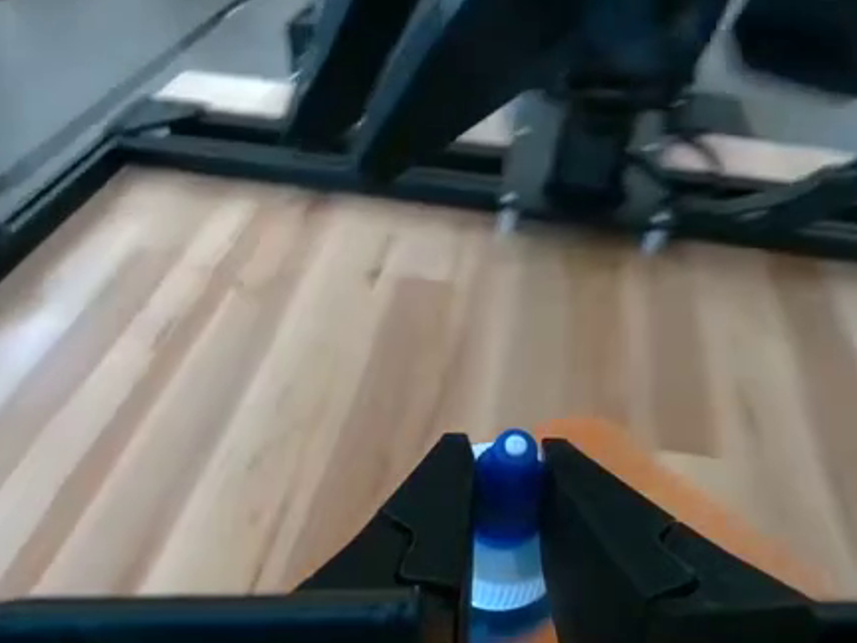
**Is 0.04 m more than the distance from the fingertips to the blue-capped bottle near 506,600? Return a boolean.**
true

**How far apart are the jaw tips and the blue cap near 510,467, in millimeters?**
12 mm

